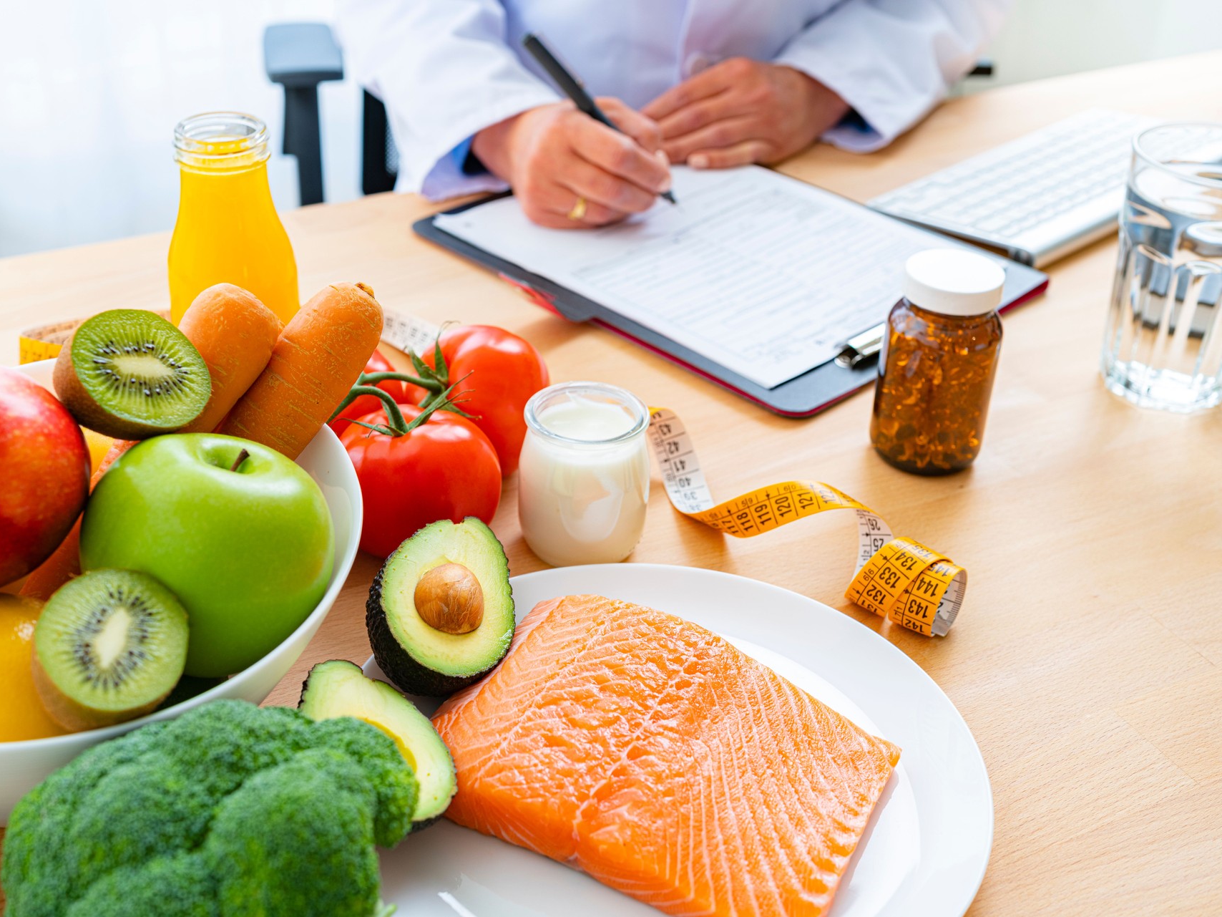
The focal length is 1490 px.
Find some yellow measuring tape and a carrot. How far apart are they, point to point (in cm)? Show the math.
Yellow measuring tape: at (770, 507), depth ≈ 60.8 cm
Carrot: at (232, 377), depth ≈ 52.6 cm
Difference across the image ≈ 20.9 cm
Depth difference = 60.8 - 52.6 = 8.2 cm
Straight-line distance = √(difference across the image² + depth difference²) = √(20.9² + 8.2²) = 22.5 cm
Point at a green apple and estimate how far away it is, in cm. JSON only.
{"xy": [215, 540], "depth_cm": 46.3}
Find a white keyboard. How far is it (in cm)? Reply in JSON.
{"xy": [1032, 189], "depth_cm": 87.1}
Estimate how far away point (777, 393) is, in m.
0.688
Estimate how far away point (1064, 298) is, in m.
0.774
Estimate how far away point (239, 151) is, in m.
0.613
